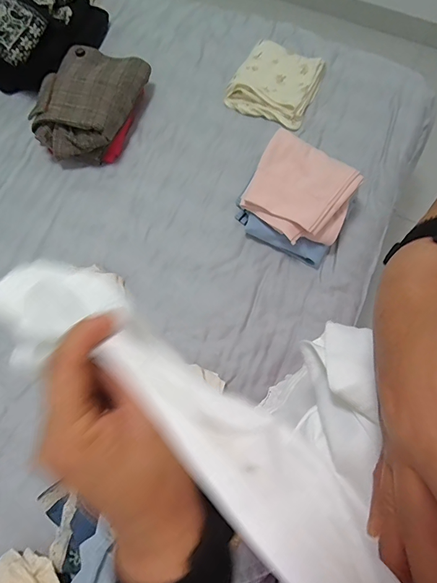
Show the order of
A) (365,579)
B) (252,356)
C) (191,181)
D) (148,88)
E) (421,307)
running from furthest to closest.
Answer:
(148,88), (191,181), (252,356), (421,307), (365,579)

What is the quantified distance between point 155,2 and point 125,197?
2.110ft

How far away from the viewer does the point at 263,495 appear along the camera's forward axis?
172 mm

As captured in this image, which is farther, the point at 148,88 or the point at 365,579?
the point at 148,88

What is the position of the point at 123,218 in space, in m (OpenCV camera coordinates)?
(-0.217, -0.166, 0.864)

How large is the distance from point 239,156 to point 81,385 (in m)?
0.821

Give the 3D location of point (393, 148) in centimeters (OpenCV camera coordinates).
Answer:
(42.3, -34.7, 91.4)

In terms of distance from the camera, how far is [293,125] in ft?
3.043

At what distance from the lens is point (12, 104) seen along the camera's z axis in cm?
95.4

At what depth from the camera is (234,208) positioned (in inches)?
33.39

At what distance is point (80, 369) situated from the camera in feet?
0.622

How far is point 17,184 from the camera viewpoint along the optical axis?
879mm

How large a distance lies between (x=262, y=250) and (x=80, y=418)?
2.254ft

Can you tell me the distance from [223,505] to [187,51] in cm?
115.0

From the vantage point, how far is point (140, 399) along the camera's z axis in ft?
0.615

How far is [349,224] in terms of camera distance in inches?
33.55

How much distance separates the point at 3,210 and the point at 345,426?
0.875m

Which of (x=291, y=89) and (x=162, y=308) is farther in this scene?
(x=291, y=89)

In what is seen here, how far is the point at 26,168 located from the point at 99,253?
0.961ft

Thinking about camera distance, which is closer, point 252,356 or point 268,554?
point 268,554

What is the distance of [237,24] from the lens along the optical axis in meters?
1.051

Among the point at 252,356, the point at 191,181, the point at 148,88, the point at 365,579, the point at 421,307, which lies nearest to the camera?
the point at 365,579

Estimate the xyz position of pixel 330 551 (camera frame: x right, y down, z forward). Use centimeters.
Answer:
(4.8, 11.1, 16.2)
